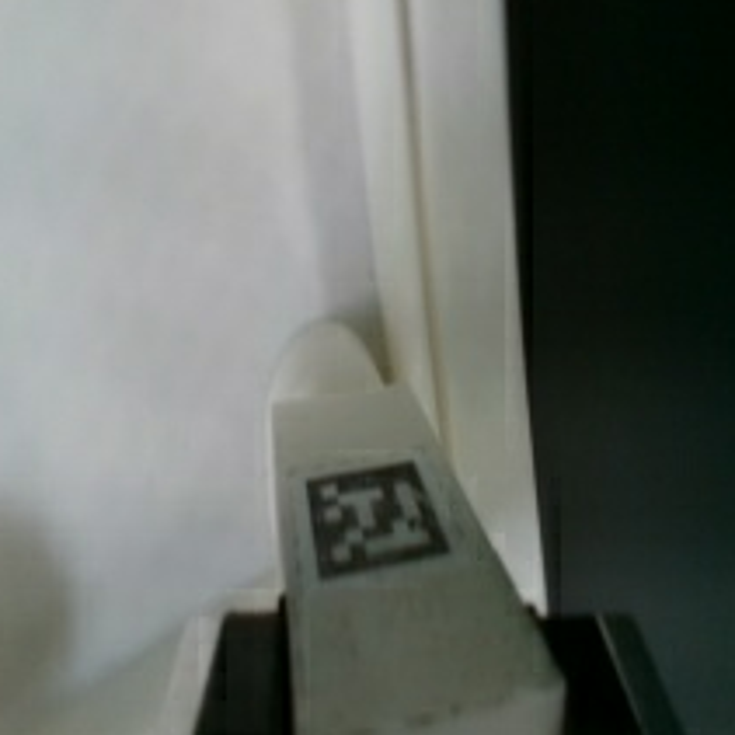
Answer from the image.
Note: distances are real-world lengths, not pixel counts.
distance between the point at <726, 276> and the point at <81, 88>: 0.187 m
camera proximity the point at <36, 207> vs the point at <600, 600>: the point at <36, 207>
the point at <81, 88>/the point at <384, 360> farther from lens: the point at <384, 360>
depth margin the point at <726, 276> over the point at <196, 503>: 0.026 m
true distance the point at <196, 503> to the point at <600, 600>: 0.130 m
